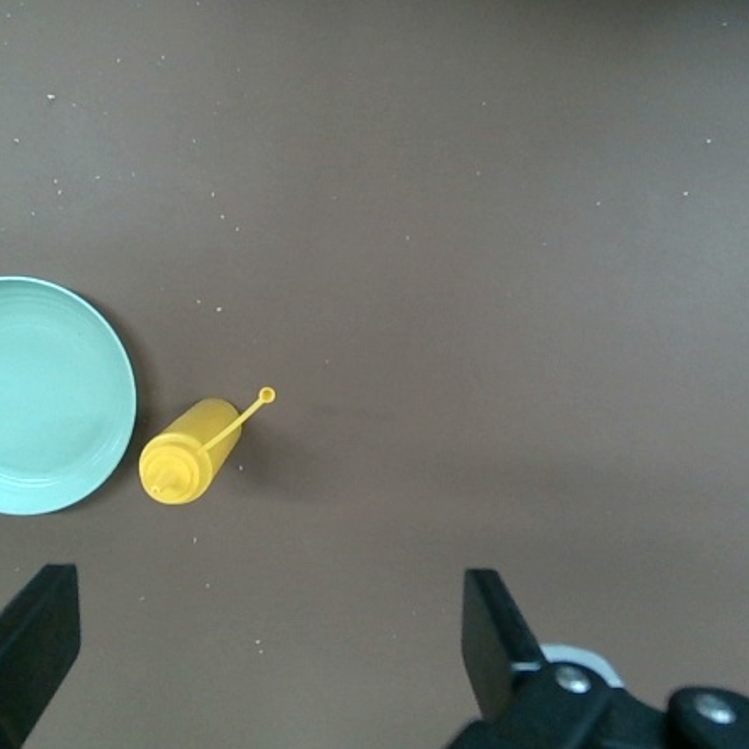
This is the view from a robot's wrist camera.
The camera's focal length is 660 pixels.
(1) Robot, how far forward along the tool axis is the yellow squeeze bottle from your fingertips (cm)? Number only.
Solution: 24.3
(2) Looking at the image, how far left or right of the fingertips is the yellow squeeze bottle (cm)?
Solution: 7.1 to the left
